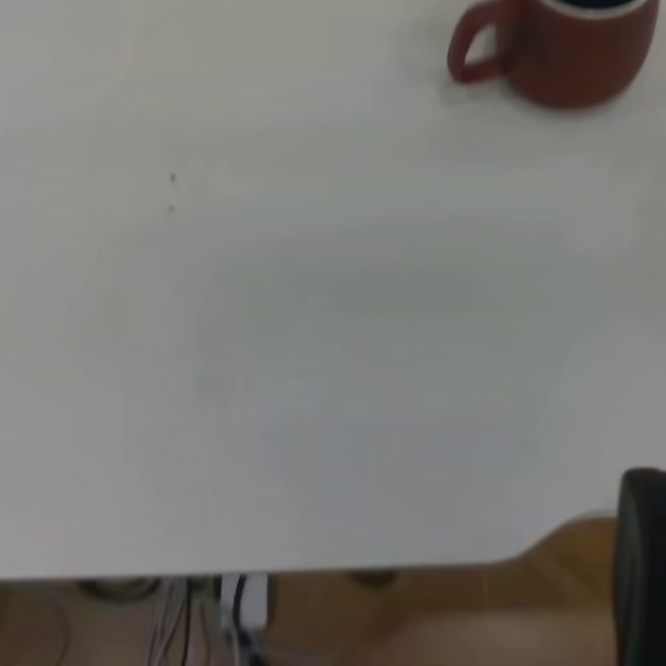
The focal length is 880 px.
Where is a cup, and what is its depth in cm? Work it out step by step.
Pixel: (568, 38)
Edge pixels: (451, 40), (652, 40)
Size in pixels = 652 - 451 = 201 px
Real size ≈ 11.5 cm
Distance = focal length · real size / size in pixels = 880 · 11.5 / 201 = 50.3 cm
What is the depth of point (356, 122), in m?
0.54
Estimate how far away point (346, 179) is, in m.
0.53
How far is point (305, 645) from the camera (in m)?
1.19
